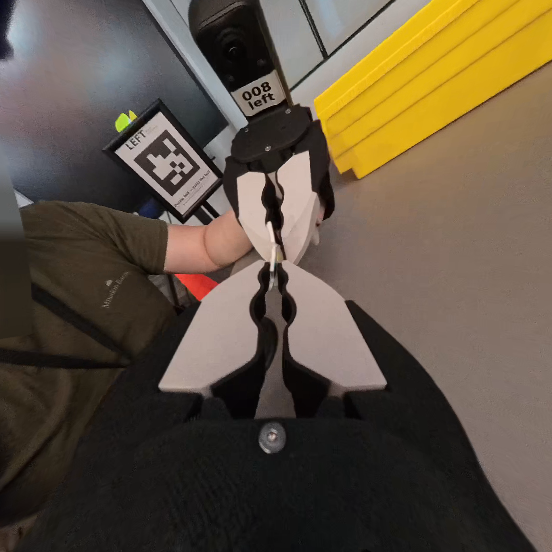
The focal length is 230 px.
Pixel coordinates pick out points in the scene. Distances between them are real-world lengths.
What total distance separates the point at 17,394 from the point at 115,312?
0.14 m

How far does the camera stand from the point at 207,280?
197.8 cm

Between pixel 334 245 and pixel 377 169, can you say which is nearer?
pixel 334 245

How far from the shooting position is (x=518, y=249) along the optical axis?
0.518 feet

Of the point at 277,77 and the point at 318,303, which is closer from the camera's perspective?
the point at 318,303

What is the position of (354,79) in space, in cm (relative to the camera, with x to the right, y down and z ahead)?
(14.3, -35.9, 42.3)

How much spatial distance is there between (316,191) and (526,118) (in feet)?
0.81

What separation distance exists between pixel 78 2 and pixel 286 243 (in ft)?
5.39

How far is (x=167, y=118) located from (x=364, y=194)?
2.516 feet

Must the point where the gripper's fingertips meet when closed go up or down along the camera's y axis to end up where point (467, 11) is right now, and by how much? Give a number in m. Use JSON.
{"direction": "up", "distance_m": 0.254}

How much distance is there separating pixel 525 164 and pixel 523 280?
0.406ft

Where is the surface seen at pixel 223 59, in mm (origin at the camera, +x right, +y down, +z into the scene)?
(-36, -148, 158)

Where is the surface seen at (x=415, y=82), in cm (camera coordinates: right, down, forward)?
(16.2, -22.5, 26.9)

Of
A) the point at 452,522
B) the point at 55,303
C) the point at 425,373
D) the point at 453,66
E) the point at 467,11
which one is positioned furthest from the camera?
the point at 55,303

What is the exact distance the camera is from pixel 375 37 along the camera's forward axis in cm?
195.8

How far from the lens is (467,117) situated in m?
0.29

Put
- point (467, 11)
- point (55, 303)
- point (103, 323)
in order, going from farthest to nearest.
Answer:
1. point (103, 323)
2. point (55, 303)
3. point (467, 11)

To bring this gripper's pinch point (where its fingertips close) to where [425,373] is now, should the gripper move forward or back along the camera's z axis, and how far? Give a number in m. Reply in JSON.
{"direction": "back", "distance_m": 0.078}

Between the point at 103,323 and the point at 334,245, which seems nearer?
the point at 334,245

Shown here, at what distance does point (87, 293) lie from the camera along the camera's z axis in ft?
1.15

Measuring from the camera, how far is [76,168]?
1.44 meters

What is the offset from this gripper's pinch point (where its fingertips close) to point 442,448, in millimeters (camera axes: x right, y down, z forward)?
(38, 45, -93)

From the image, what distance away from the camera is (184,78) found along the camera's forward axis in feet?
3.67

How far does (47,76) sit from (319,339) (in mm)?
1894

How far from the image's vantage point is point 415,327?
0.17 metres

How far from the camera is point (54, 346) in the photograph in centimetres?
30.7

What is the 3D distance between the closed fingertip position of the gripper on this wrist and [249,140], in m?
0.13
